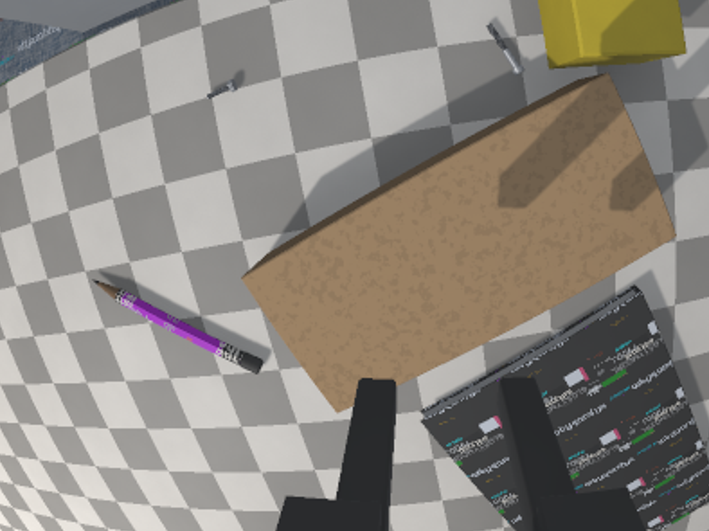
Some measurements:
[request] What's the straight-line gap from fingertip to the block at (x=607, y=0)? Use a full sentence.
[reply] The distance separating the block at (x=607, y=0) from the fingertips is 17.6 centimeters.
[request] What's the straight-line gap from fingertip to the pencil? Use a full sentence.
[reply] The distance separating the pencil from the fingertips is 19.1 centimeters.
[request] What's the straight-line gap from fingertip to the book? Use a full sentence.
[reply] The distance separating the book from the fingertips is 16.8 centimeters.
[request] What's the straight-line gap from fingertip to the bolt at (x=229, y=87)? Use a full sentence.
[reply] The distance separating the bolt at (x=229, y=87) from the fingertips is 19.2 centimeters.
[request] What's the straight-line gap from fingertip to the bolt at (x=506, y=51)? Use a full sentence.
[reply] The distance separating the bolt at (x=506, y=51) from the fingertips is 17.2 centimeters.
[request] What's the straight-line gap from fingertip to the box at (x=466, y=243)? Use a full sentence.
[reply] The distance separating the box at (x=466, y=243) from the fingertips is 7.5 centimeters.
